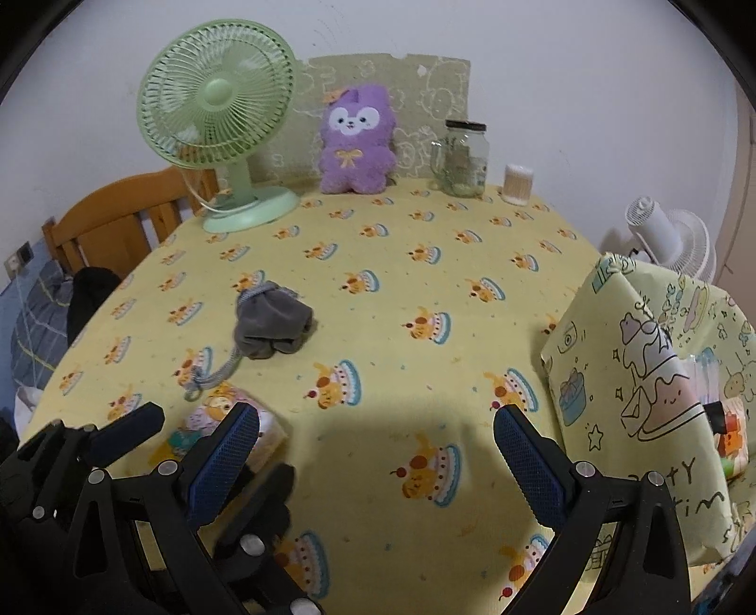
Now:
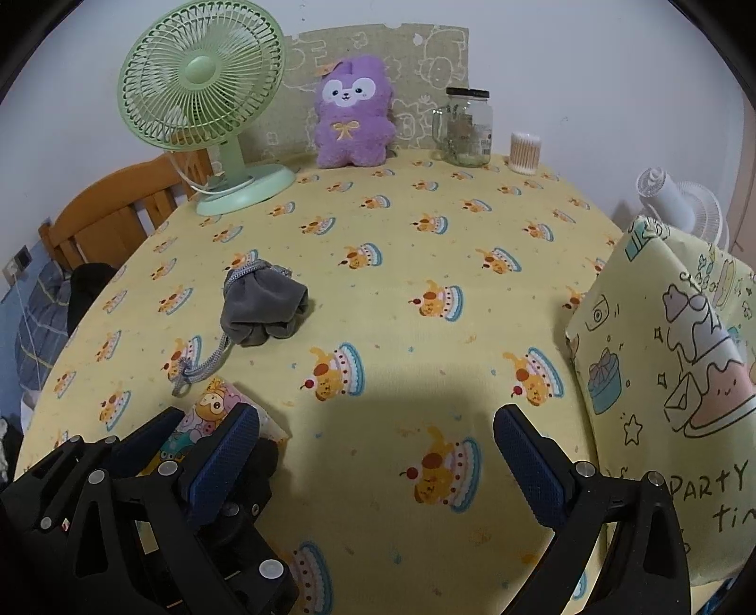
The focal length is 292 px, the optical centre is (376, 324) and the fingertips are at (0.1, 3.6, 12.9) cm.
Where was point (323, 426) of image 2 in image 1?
[324, 430]
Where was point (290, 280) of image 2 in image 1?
[298, 302]
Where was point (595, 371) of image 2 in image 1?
[565, 388]
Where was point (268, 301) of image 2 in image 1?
[277, 319]
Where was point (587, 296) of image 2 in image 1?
[560, 323]
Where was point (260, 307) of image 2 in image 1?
[270, 324]
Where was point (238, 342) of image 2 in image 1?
[247, 355]
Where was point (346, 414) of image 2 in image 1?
[344, 421]
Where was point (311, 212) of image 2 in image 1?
[314, 237]
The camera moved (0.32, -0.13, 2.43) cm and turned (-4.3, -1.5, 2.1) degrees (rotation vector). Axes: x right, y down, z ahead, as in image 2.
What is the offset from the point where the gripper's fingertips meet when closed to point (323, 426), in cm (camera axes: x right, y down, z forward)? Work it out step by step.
Same point in image 1: (324, 430)
Lens distortion: too large to triangulate
Depth ≈ 14.1 cm
Right of the camera ≈ -2.7 cm
Down from the camera ≈ 5.2 cm
Offset = (right, down, depth) − fingertips = (-2.7, 5.2, 14.1) − (0.1, 3.6, 12.9) = (-2.8, 1.6, 1.2) cm
Would closing now pinch that exact spot? no
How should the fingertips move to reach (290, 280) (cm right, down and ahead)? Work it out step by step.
Same point in image 1: (298, 302)
Lens distortion: small
Without the rotation = (298, 302) rotated by (4.3, 1.5, -2.1) degrees = (304, 283)
Parallax in x = 304 − 290 = 14 px
Pixels from centre = 304 − 376 = -72 px
Depth = (focal length × move right − pixels from centre × move ahead) ÷ parallax = (292 × 0.32 − (-72) × 2.43) ÷ 14 = (93.44 − (-174.96)) ÷ 14 = 268.4 ÷ 14 = 19.2 cm
Right of the camera ≈ -5.8 cm
Down from the camera ≈ -3.0 cm
Offset = (right, down, depth) − fingertips = (-5.8, -3.0, 19.2) − (0.1, 3.6, 12.9) = (-5.9, -6.6, 6.3) cm
Would closing now pinch that exact spot? no
